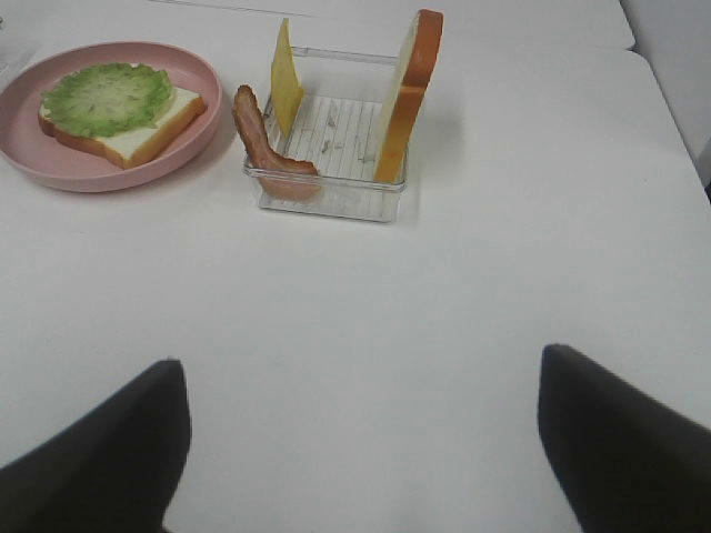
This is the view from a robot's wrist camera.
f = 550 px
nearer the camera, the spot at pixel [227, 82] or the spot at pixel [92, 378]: the spot at pixel [92, 378]
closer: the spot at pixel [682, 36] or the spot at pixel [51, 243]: the spot at pixel [51, 243]
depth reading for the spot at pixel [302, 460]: 34.4 centimetres
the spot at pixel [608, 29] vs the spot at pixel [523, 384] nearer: the spot at pixel [523, 384]
